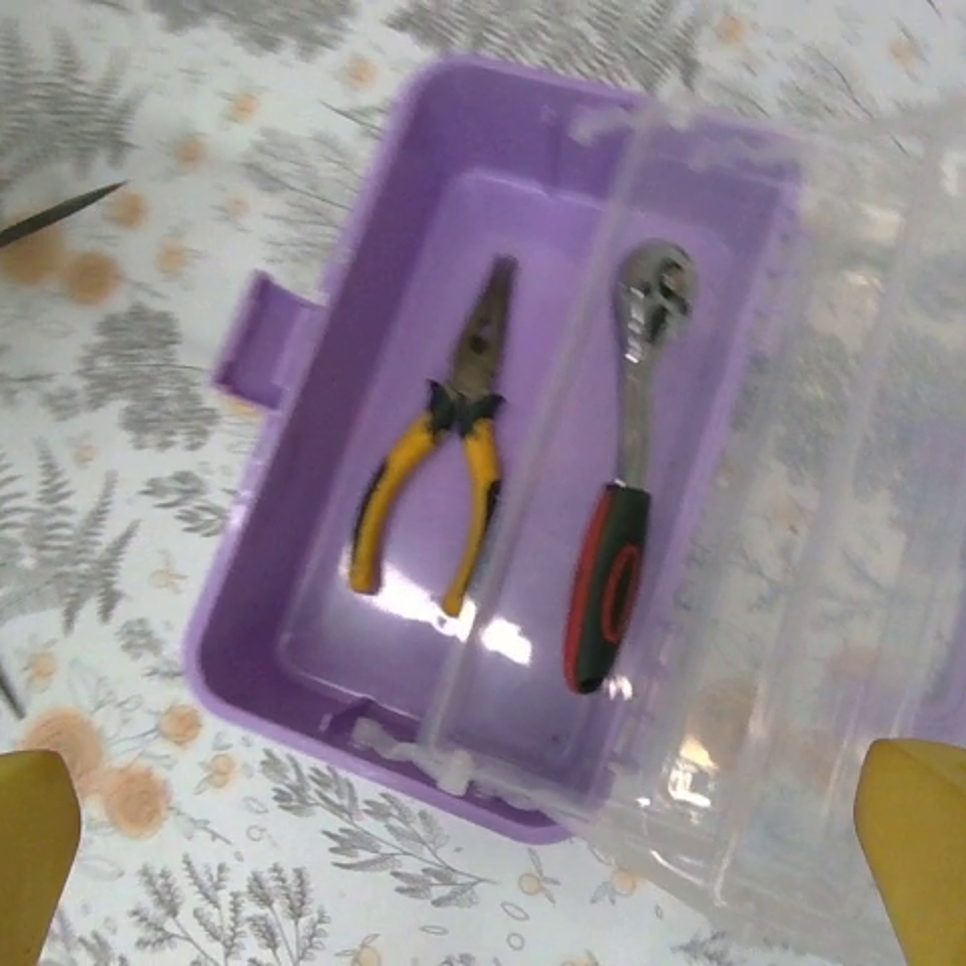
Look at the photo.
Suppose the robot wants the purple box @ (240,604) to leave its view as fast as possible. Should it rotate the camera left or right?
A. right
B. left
A
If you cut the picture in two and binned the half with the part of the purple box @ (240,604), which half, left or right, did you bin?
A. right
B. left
B
